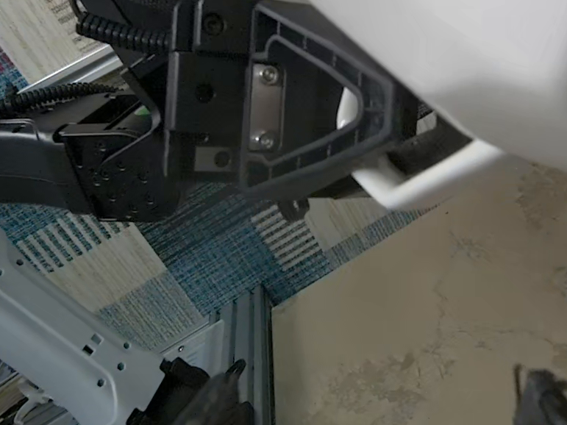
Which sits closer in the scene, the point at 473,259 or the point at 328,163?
the point at 328,163

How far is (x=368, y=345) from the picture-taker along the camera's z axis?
1.974ft

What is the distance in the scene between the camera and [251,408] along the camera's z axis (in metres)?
0.638

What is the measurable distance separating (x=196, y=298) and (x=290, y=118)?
706mm

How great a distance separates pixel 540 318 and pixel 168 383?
1.175 ft

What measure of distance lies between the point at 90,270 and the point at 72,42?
1.034 ft

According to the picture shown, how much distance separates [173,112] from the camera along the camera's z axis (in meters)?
0.189

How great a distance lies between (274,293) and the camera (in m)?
0.853

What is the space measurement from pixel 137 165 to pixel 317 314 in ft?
1.514

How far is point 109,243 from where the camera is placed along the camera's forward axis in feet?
2.635

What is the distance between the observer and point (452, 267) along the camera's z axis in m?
0.611

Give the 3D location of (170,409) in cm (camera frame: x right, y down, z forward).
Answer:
(-9.0, 15.3, 48.6)

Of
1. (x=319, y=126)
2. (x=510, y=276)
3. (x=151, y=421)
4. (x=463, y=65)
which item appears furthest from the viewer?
(x=510, y=276)

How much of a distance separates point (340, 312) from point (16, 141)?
457mm

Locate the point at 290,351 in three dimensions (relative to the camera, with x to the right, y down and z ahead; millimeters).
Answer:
(16, 161, 680)

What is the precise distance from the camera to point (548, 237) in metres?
0.552

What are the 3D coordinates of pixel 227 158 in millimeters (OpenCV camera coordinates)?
(-20, -20, 197)

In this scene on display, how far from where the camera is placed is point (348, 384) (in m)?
0.578

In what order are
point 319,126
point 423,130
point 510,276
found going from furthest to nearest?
point 510,276, point 319,126, point 423,130

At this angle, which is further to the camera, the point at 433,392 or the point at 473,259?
the point at 473,259

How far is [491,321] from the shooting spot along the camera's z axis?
20.38 inches

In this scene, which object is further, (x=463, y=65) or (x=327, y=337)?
(x=327, y=337)

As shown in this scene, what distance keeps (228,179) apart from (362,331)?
467mm
